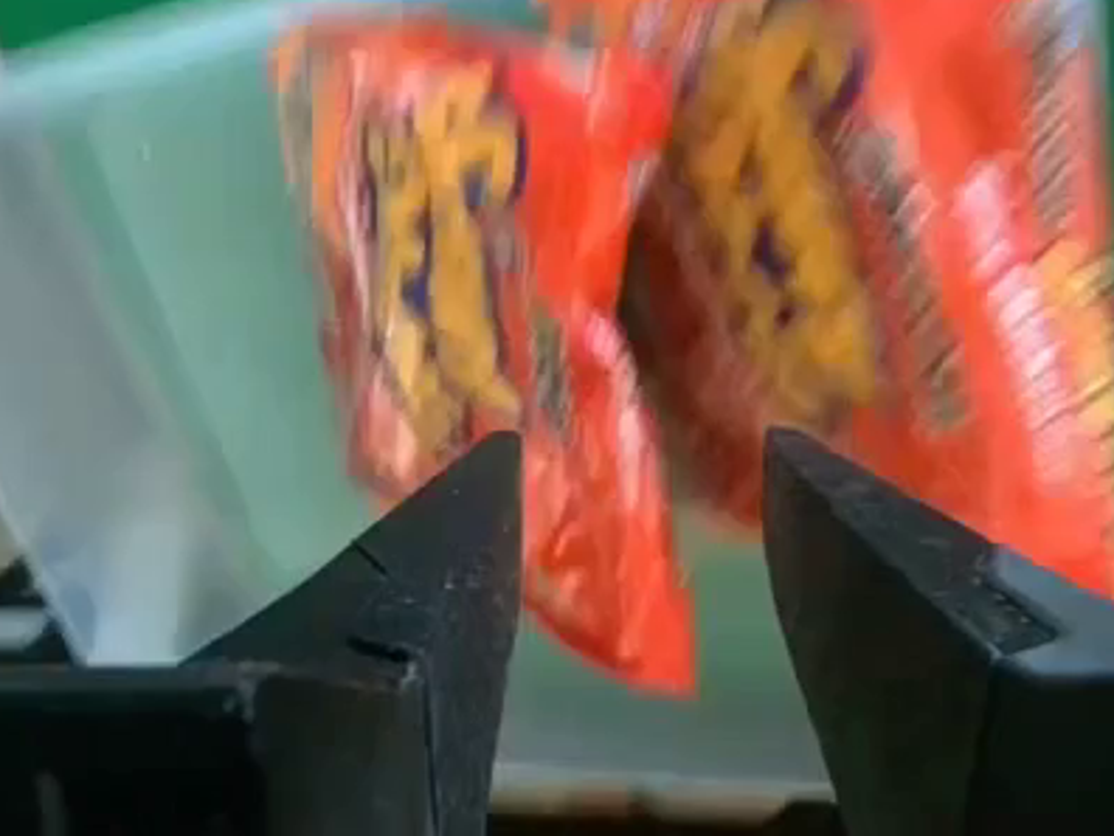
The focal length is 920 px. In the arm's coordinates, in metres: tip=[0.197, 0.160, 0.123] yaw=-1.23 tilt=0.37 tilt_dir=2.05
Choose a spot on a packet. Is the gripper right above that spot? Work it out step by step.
Packet: at (474, 136)
Going straight down, the gripper lands at: (757, 323)
Error right in the image ≈ -0.046 m
Error up in the image ≈ 0.030 m
Image right, in the arm's axes = (cos(yaw), sin(yaw)) = (cos(-1.23), sin(-1.23)) = (0.334, -0.942)
Image up, in the arm's axes = (-sin(yaw), cos(yaw)) = (0.942, 0.334)
Move = error right × image right + error up × image up = -0.046 × (0.334, -0.942) + 0.030 × (0.942, 0.334) = (0.013, 0.053) m
Target = tip + move = (0.197, 0.160) + (0.013, 0.053) = (0.210, 0.213) m
Length of the move = √(0.013² + 0.053²) = 0.055 m
Lined up (within 0.02 m)? 0.055 ≥ 0.02, so no
